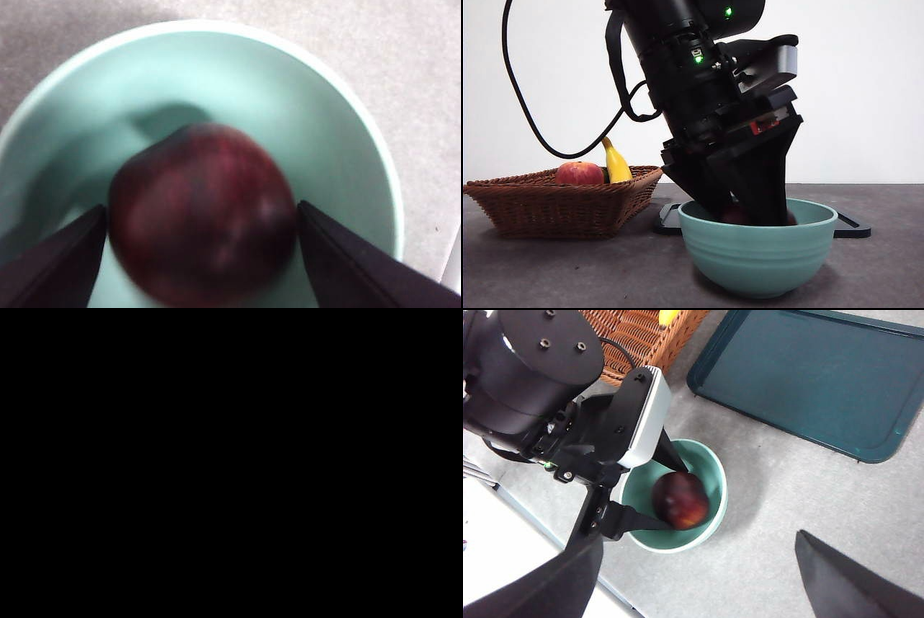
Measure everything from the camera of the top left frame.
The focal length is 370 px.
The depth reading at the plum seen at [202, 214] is 98 millimetres.
